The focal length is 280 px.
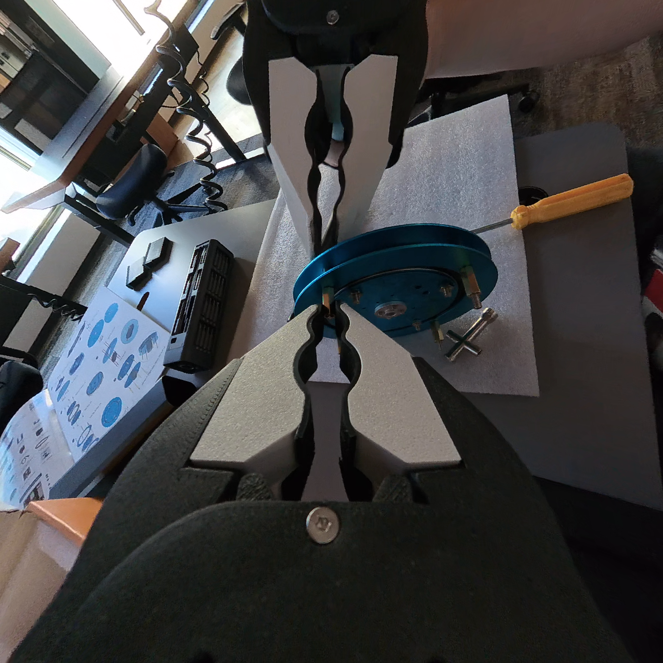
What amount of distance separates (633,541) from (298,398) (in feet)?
0.548

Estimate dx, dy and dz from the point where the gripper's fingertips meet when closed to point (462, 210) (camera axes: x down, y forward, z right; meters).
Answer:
(-0.094, 0.097, 0.118)

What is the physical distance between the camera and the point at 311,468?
22.2cm

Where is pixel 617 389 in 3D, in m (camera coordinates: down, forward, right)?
(0.033, 0.159, 0.163)

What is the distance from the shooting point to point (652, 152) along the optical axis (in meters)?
0.261

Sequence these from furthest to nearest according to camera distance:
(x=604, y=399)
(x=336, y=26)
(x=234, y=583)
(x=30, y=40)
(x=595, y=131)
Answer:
1. (x=30, y=40)
2. (x=595, y=131)
3. (x=604, y=399)
4. (x=336, y=26)
5. (x=234, y=583)

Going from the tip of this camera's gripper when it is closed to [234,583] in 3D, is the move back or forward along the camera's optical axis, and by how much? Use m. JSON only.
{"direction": "back", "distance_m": 0.109}

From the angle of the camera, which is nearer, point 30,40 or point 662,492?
point 662,492

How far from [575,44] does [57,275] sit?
3539mm

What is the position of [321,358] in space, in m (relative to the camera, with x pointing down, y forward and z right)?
(0.025, 0.256, -0.009)

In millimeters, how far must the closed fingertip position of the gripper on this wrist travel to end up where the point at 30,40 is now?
3858

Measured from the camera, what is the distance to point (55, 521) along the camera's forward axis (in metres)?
0.208

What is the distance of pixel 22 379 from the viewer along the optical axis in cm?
118.9

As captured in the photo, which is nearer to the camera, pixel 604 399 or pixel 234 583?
pixel 234 583

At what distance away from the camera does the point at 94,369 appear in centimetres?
44.0

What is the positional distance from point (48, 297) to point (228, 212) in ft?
4.392

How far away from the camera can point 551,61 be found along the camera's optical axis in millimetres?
219

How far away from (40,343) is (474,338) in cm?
350.1

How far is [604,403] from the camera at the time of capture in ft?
0.522

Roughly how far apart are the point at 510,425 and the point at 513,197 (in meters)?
0.185

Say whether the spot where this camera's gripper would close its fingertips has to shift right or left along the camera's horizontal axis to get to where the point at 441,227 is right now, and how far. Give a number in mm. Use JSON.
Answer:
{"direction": "right", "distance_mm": 50}

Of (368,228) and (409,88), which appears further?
(368,228)

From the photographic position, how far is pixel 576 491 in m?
0.143

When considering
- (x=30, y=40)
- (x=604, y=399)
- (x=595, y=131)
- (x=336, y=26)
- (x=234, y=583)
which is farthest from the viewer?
(x=30, y=40)

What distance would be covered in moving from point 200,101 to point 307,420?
92.99 inches

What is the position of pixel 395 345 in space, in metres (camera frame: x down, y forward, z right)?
(0.005, 0.102, 0.023)

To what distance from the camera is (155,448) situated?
6.8 cm
